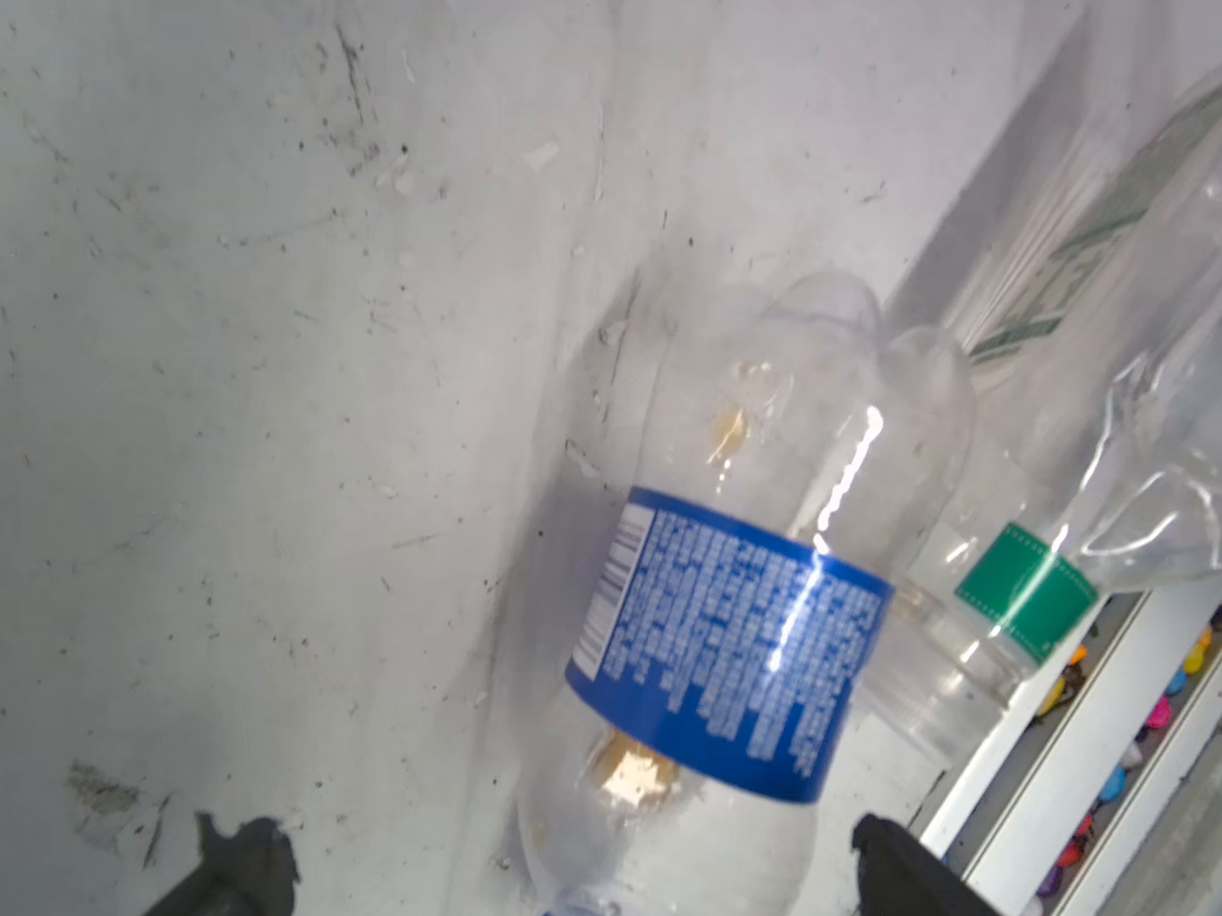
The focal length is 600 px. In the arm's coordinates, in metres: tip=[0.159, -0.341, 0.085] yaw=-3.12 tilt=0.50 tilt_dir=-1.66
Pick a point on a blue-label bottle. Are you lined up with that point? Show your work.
Blue-label bottle: pixel (730, 636)
Spot straight below the gripper: (567, 719)
Error right in the image: about 0.027 m
Error up in the image: about 0.030 m
Image right, in the arm's axes = (cos(yaw), sin(yaw)) = (cos(-3.12), sin(-3.12)) = (-1.000, -0.022)
Image up, in the arm's axes = (-sin(yaw), cos(yaw)) = (0.022, -1.000)
Move = error right * image right + error up * image up = 0.027 * (-1.000, -0.022) + 0.030 * (0.022, -1.000) = (-0.026, -0.031) m
New position = tip + move = (0.159, -0.341) + (-0.026, -0.031) = (0.133, -0.372) m
Distance to move = sqrt((-0.026)^2 + (-0.031)^2) = 0.040 m
Lined up (within 0.02 m)? 0.040 >= 0.02, so no
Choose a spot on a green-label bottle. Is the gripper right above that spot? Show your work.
Green-label bottle: pixel (1028, 597)
Spot straight below the gripper: (567, 719)
Error right in the image: about 0.094 m
Error up in the image: about 0.035 m
Image right, in the arm's axes = (cos(yaw), sin(yaw)) = (cos(-3.12), sin(-3.12)) = (-1.000, -0.022)
Image up, in the arm's axes = (-sin(yaw), cos(yaw)) = (0.022, -1.000)
Move = error right * image right + error up * image up = 0.094 * (-1.000, -0.022) + 0.035 * (0.022, -1.000) = (-0.093, -0.037) m
New position = tip + move = (0.159, -0.341) + (-0.093, -0.037) = (0.066, -0.378) m
Distance to move = sqrt((-0.093)^2 + (-0.037)^2) = 0.100 m
Lined up (within 0.02 m)? 0.100 >= 0.02, so no
